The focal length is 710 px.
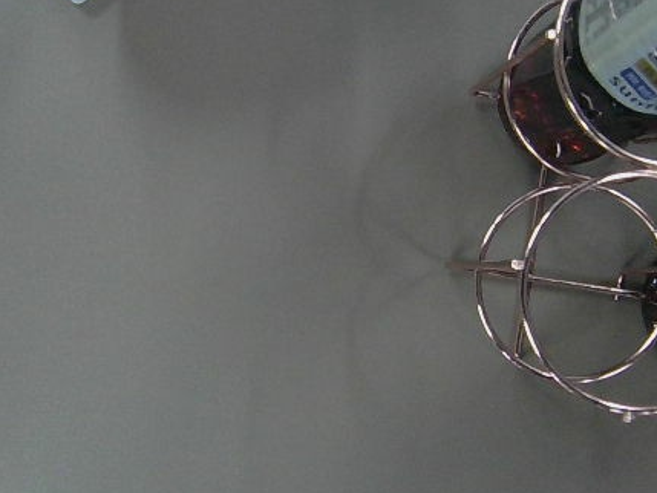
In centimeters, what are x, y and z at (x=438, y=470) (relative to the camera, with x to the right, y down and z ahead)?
(5.7, 11.6, 37.6)

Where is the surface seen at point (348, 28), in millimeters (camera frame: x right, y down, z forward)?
(10, -114, 371)

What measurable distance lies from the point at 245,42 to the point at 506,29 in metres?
0.135

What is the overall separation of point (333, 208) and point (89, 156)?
129 mm

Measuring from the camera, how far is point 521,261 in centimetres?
37.4

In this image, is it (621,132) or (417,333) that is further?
(417,333)

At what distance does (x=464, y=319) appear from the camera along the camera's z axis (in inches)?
14.85

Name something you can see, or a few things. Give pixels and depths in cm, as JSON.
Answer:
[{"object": "bench", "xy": [161, 322], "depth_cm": 36.5}]

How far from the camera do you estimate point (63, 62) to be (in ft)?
1.179

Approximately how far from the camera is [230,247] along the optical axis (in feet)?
1.205

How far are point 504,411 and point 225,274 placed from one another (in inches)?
6.32

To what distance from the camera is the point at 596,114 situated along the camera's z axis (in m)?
0.281

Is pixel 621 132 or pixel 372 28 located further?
pixel 372 28

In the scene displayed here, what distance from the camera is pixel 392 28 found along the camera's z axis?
14.69 inches

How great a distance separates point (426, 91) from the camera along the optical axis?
37.5cm

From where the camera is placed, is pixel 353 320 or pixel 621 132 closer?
pixel 621 132

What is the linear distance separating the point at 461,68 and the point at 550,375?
161 millimetres

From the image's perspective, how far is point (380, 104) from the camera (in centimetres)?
37.3
